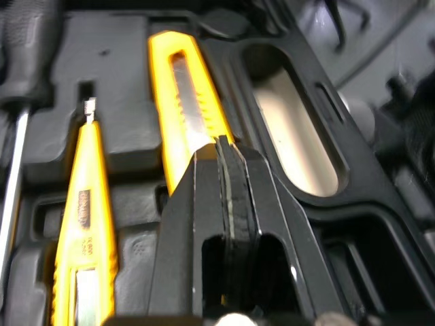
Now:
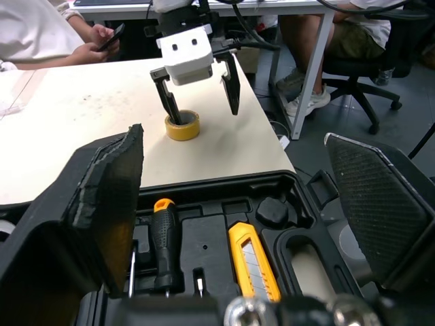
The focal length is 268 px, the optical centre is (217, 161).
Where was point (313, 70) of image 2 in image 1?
out of view
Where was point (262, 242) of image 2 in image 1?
[203, 55]
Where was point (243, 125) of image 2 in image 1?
out of view
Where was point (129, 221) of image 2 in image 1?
on the gripper
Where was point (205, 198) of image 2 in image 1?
[119, 5]
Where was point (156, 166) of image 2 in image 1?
out of view
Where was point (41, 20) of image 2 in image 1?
out of view
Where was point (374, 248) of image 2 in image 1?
on the gripper
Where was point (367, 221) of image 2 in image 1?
on the gripper
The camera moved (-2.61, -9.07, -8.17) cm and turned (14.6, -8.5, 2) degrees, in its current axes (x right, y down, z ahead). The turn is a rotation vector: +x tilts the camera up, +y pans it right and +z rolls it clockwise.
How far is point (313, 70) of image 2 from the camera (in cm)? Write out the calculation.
In image 1: out of view, so can't triangulate
Estimated depth ≈ 119.1 cm
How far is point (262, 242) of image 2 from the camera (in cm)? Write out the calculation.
In image 1: (203, 55)
Lens distortion: small
Without the rotation = (203, 55) rotated by (-14.6, 8.5, -2) degrees = (240, 128)
Shift in y = 128 - 242 = -114 px
Pixels from centre = 128 - 161 = -33 px
Depth = (focal length × move down - pixels from centre × move ahead) / shift = (268 × (-9.07) - (-33) × (-8.17)) / (-114) = (-2430.76 - 269.61) / (-114) = -2700.37 / (-114) = 23.7 cm
